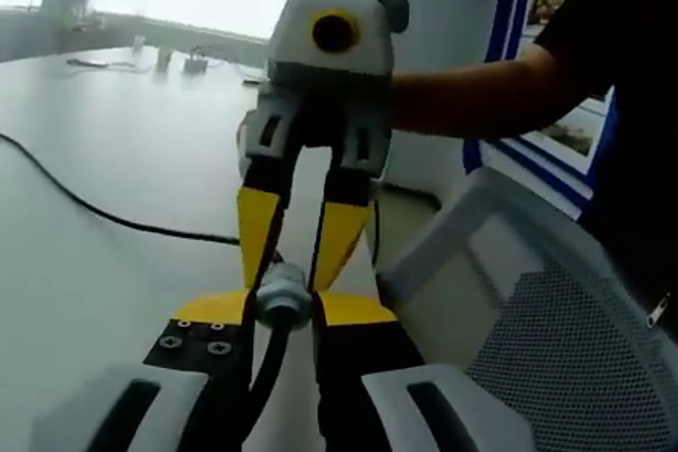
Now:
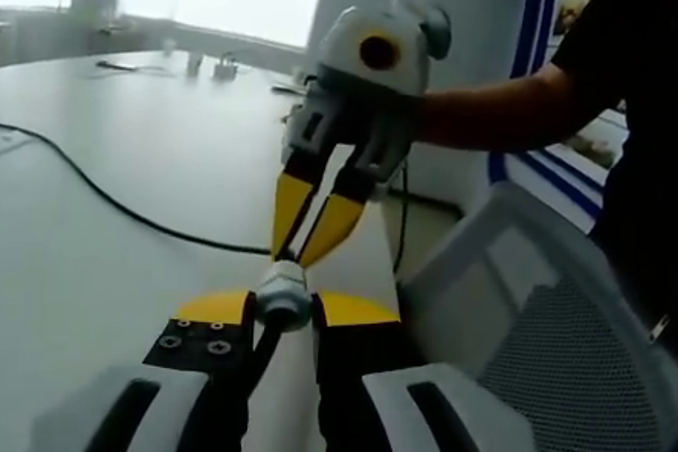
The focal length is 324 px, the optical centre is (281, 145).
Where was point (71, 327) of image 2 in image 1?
[41, 335]
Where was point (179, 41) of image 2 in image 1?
[148, 37]
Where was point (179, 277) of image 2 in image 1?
[150, 277]
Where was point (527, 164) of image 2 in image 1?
[503, 151]
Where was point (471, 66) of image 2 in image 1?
[444, 55]
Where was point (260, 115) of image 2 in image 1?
[231, 109]
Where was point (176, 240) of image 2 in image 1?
[146, 239]
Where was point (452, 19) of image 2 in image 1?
[425, 10]
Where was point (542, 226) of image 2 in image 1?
[526, 213]
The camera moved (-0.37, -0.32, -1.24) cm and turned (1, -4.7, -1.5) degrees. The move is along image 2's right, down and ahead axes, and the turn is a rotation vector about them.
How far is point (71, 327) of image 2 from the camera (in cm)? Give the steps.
Match in image 1: (41, 335)
Lens distortion: too large to triangulate
Estimated depth ≈ 17.9 cm
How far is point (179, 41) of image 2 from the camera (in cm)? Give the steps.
Match in image 1: (148, 37)
Lens distortion: too large to triangulate
Estimated depth ≈ 249.4 cm
